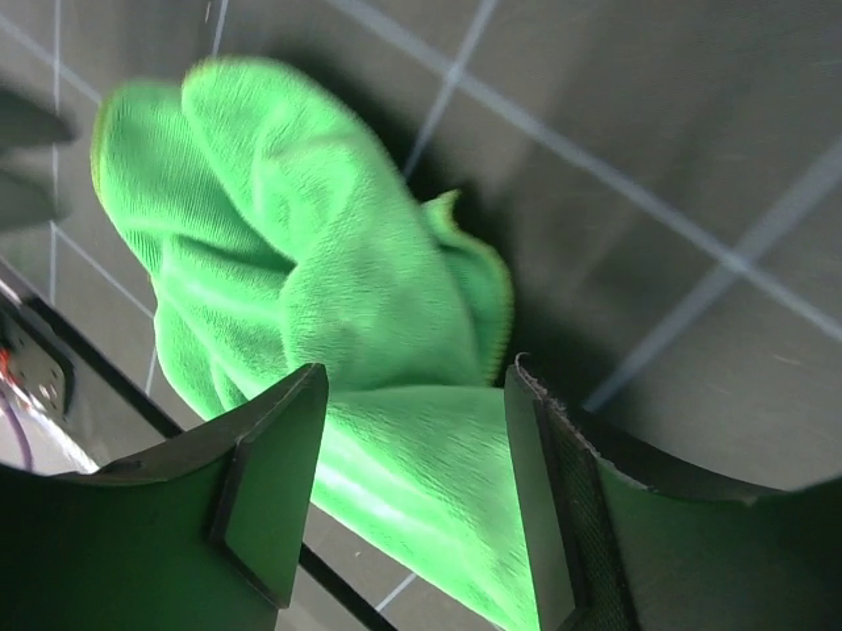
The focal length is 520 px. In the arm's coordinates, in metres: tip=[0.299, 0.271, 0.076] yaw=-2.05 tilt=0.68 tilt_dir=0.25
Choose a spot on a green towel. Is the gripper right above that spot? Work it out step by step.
Green towel: pixel (287, 249)
Where the gripper would land: (466, 331)
Error right in the image: about -0.072 m
Error up in the image: about 0.022 m
Image right, in the arm's axes = (cos(yaw), sin(yaw)) = (cos(-2.05), sin(-2.05)) = (-0.461, -0.887)
Image up, in the arm's axes = (-sin(yaw), cos(yaw)) = (0.887, -0.461)
Move = error right * image right + error up * image up = -0.072 * (-0.461, -0.887) + 0.022 * (0.887, -0.461) = (0.053, 0.054) m
New position = tip + move = (0.299, 0.271) + (0.053, 0.054) = (0.352, 0.325) m
Distance to move = sqrt(0.053^2 + 0.054^2) = 0.076 m
Lined up (within 0.02 m)? 0.076 >= 0.02, so no
